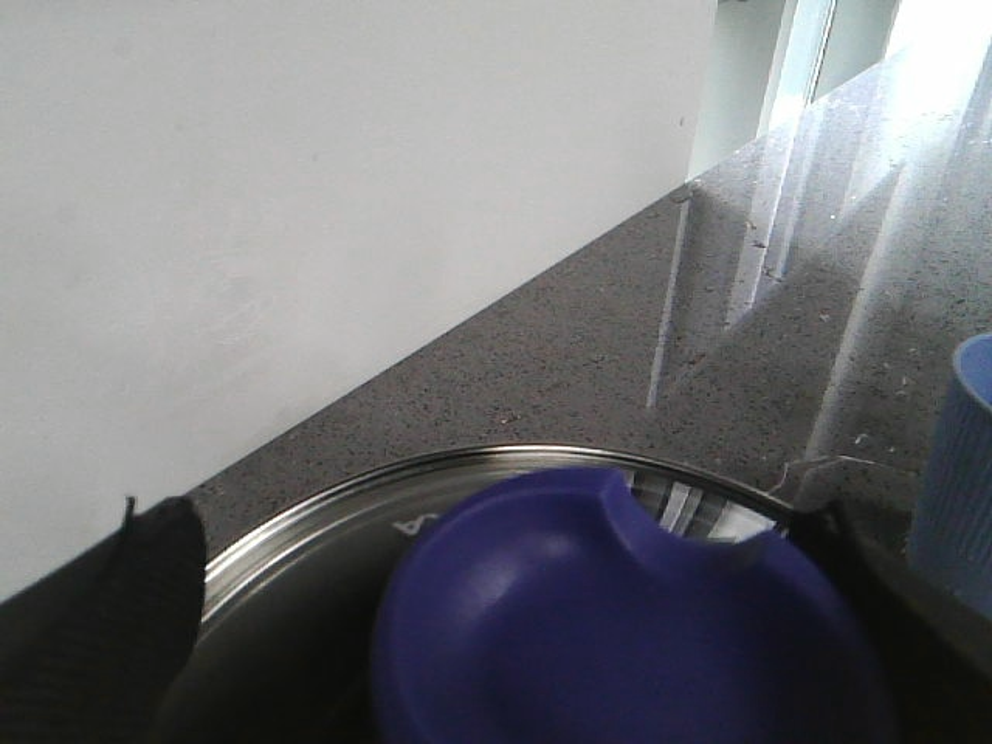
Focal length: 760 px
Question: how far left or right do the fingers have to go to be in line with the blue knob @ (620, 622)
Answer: 0.7 inches right or so.

